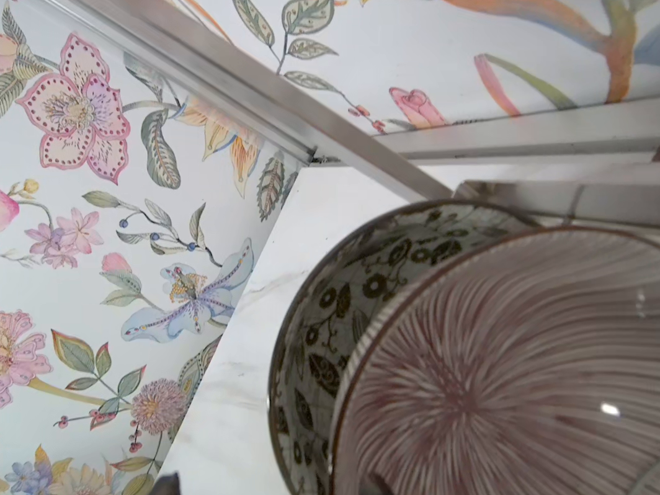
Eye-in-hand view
In this picture, how far from the camera is the surface at (291, 470)?
approximately 12.0 centimeters

Please compare the surface at (11, 46) and the surface at (450, 3) and say which is nearer to the camera.
the surface at (450, 3)

From the camera's point of view, is the surface at (27, 207) more than 33 centimeters away?
yes

Say how far the surface at (27, 207) is from the surface at (230, 332).
approximately 31.9 centimeters

